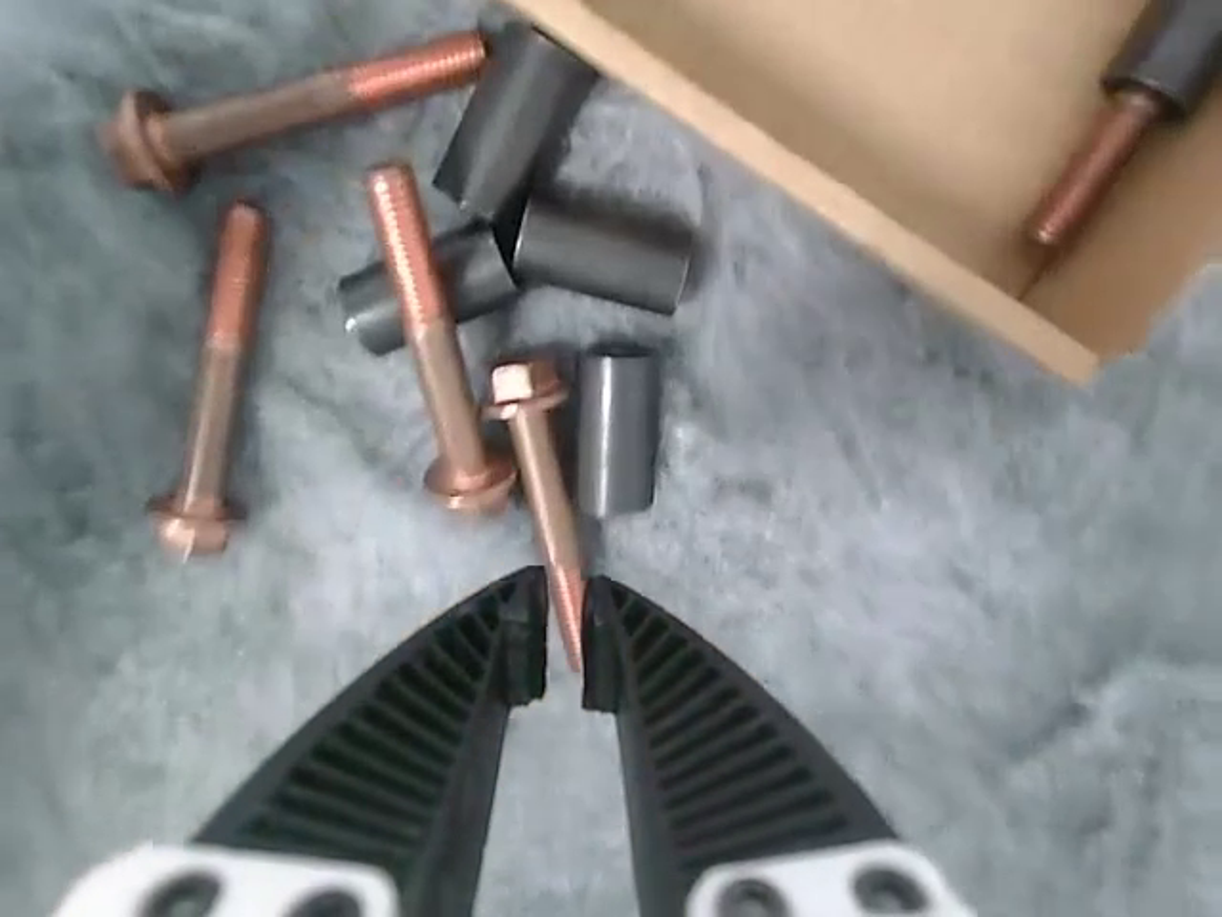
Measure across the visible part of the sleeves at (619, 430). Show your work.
True size ≈ 1.8 cm
Edge pixels: (577, 430), (659, 430)
Apparent size = 659 − 577 = 82 px
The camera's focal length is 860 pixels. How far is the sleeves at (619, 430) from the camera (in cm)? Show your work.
Distance from the camera = focal length × true size / apparent size = 860 × 1.8 / 82 = 18.9 cm
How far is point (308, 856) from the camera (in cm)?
7.8
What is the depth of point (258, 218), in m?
0.183
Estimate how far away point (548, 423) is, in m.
0.191
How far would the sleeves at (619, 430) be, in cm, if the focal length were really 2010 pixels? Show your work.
Distance from the camera = focal length × true size / apparent size = 2010 × 1.8 / 82 = 44.1 cm
